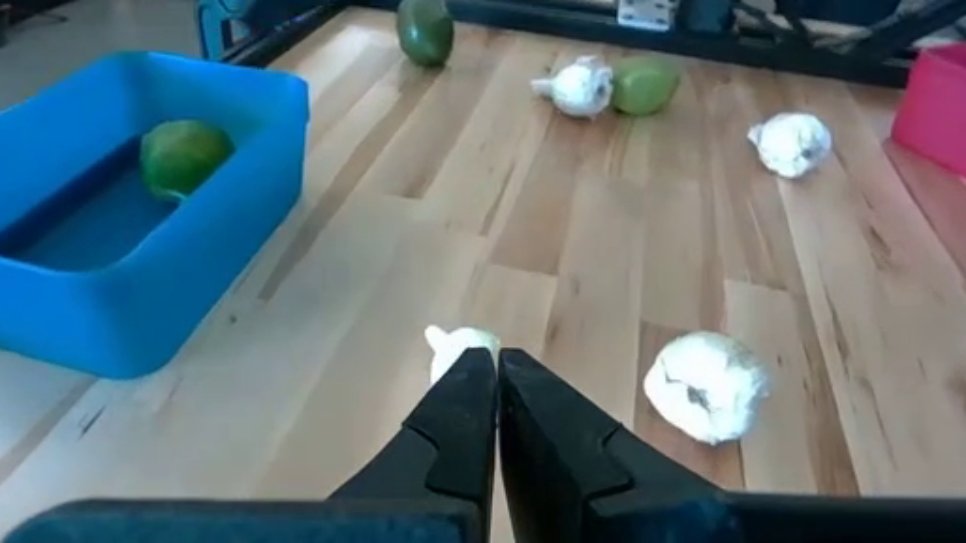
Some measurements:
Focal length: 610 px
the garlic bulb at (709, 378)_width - 4.0 cm
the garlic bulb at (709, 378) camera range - 22.9 cm
